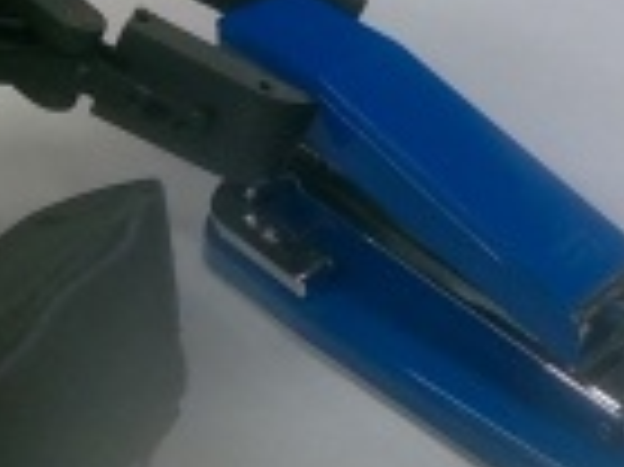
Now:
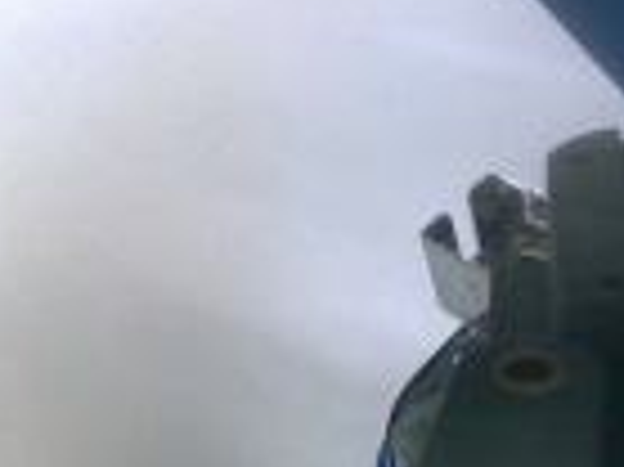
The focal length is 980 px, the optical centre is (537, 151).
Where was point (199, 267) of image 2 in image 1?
hidden
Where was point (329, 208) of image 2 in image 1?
hidden
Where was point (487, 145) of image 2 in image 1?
hidden
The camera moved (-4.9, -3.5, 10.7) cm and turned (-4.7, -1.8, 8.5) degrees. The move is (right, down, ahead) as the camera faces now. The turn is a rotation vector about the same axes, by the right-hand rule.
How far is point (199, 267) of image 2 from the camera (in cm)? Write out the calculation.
Same point in image 1: hidden, so can't triangulate
Depth ≈ 19.2 cm
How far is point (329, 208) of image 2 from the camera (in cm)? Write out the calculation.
Same point in image 1: hidden, so can't triangulate
Depth ≈ 19.8 cm
